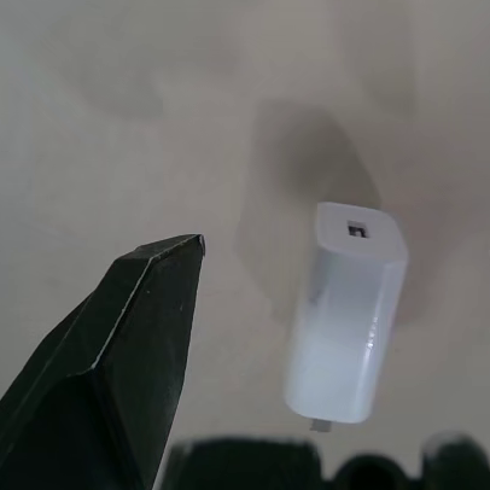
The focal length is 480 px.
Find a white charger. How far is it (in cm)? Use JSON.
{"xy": [348, 310], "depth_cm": 11.7}
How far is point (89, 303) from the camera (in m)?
0.069
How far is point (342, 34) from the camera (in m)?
0.131
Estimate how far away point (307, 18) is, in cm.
12.9
